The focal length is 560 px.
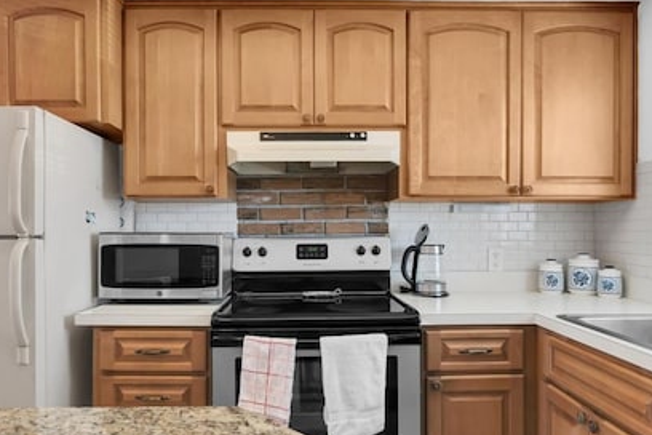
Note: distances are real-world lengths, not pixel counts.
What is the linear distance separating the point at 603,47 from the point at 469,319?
1.39m

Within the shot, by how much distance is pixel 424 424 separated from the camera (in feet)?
7.01

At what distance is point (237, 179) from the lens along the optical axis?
2.76 metres

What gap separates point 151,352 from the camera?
212 centimetres

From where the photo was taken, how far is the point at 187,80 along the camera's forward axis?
2.47 metres

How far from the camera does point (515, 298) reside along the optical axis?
257 cm

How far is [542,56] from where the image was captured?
2.55 meters

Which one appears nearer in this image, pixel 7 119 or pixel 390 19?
pixel 7 119

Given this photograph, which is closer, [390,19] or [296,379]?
[296,379]

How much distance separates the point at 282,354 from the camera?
2.03 meters

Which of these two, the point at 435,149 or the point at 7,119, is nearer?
the point at 7,119

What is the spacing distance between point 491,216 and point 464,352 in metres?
0.91

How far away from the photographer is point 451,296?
2611 mm

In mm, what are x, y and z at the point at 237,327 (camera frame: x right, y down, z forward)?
(-331, 409, 2084)

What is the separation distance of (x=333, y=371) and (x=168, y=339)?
2.10ft

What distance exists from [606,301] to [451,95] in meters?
1.12

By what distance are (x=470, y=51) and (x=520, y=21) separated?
26cm

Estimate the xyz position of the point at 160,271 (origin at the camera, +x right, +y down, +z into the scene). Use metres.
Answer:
(-0.71, 0.23, 2.39)

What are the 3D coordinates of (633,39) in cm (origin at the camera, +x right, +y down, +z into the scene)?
(136, -79, 256)

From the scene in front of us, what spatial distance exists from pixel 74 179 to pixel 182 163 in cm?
46

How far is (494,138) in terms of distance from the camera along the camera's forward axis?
8.31 feet
